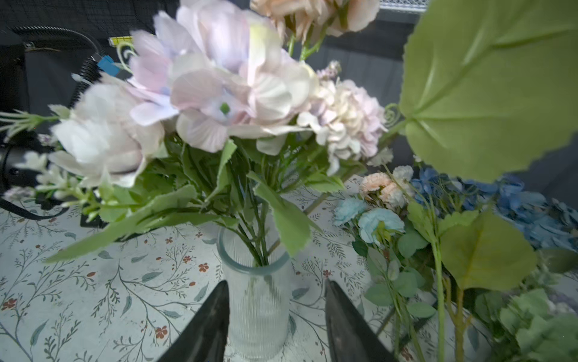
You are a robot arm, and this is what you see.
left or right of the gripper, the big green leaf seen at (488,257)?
Right
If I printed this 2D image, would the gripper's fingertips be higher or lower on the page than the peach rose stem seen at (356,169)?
Lower
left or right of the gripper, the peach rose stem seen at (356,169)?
Right
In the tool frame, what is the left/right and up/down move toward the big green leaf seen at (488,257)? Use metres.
Right 0.295 metres / down 0.133 metres
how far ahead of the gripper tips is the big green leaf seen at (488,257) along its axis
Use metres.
Approximately 0.139 metres
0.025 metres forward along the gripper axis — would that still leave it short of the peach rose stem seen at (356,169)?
Yes
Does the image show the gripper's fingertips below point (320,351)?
No
